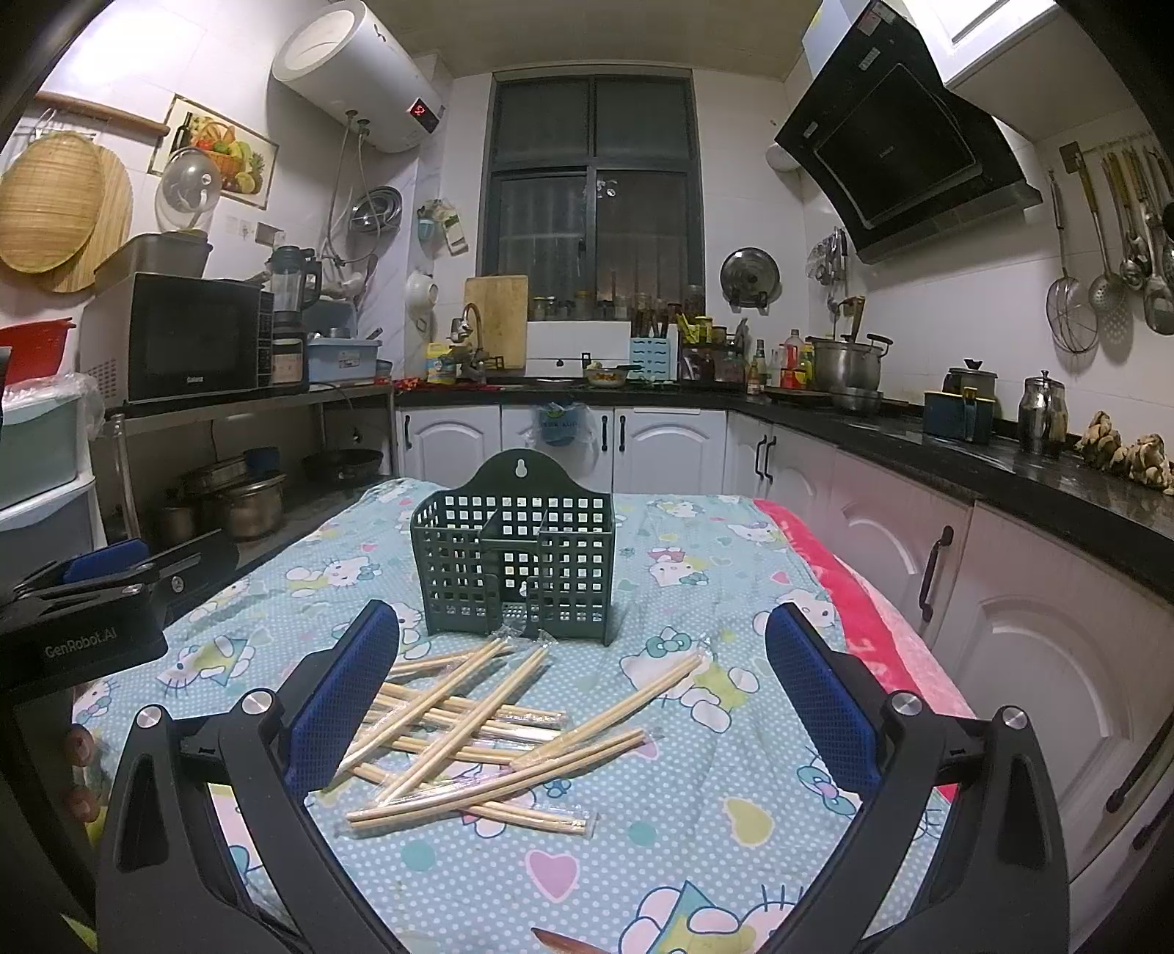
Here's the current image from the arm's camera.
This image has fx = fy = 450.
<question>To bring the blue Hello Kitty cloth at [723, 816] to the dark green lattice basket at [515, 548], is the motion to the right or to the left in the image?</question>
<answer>left</answer>
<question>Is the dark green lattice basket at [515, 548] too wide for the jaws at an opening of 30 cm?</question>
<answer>no</answer>
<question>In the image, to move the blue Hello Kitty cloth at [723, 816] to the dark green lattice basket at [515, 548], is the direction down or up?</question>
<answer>up</answer>
